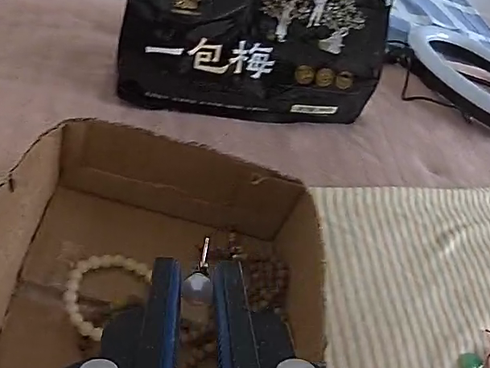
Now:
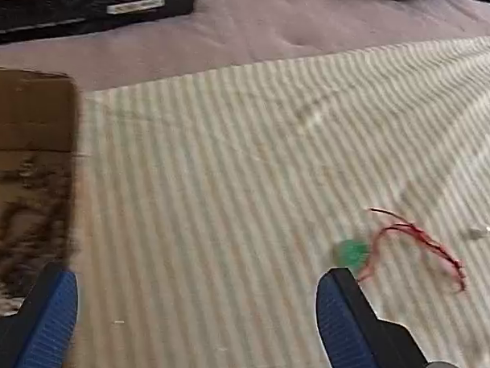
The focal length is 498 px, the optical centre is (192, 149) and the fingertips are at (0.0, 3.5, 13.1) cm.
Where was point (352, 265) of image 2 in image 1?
out of view
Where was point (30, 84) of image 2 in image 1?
[265, 181]
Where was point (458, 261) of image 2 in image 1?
out of view
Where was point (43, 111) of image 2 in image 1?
[260, 202]
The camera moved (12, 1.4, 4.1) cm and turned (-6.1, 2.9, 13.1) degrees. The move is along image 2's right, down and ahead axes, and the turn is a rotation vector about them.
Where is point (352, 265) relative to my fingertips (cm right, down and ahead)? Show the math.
Match in image 1: out of view, so can't triangulate
Depth by eye ≈ 26.9 cm
Right of the camera ≈ 9.1 cm
Down from the camera ≈ 6.7 cm
Offset = (right, down, depth) - fingertips = (9.1, 6.7, 26.9) - (0.0, 3.5, 13.1) = (9.1, 3.2, 13.8) cm
Would closing now pinch that exact spot? no
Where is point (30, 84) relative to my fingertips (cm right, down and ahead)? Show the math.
Match in image 1: (265, 181)
Lens distortion: small
Corrected for the turn = (265, 181) rotated by (6.1, -2.9, -13.1) degrees = (239, 114)
Shift in x = 239 - 30 = 209 px
Pixels from centre = 239 - 192 = 47 px
Depth = (focal length * move right - pixels from centre * move ahead) / shift = (498 * 12 - 47 * 4.1) / 209 = (5976 - 192.7) / 209 = 5783.3 / 209 = 27.7 cm
Right of the camera ≈ -9.4 cm
Down from the camera ≈ -3.7 cm
Offset = (right, down, depth) - fingertips = (-9.4, -3.7, 27.7) - (0.0, 3.5, 13.1) = (-9.4, -7.2, 14.6) cm
Would closing now pinch that exact spot? no
